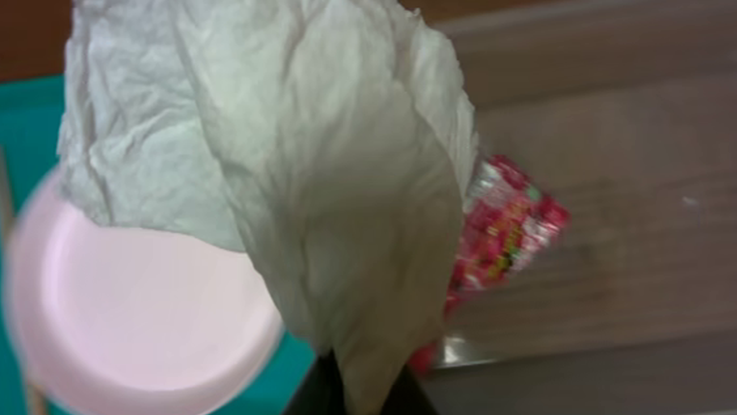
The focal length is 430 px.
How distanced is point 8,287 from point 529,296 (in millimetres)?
334

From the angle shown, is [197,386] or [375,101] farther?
[197,386]

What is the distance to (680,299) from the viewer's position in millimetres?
262

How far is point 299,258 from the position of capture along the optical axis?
9.3 centimetres

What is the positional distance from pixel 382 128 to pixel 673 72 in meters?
0.273

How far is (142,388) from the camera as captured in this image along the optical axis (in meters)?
0.265

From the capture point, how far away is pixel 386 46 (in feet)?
0.311

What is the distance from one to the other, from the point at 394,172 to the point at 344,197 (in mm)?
13

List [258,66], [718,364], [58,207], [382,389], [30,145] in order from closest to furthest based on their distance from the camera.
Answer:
[382,389] < [258,66] < [718,364] < [58,207] < [30,145]

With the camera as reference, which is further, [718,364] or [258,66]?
[718,364]

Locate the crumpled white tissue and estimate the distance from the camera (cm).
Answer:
[271, 162], 9.5 cm

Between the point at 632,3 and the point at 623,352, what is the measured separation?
0.224 meters

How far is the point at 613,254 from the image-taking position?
0.268 m

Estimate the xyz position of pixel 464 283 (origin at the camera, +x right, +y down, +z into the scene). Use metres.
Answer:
(0.058, 0.046, 0.260)

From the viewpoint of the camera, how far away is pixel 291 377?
0.271 meters

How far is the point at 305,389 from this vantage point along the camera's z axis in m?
0.067

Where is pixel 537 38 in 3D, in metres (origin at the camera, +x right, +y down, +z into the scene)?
(0.113, -0.113, 0.283)

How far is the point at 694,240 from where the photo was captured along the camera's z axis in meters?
0.265
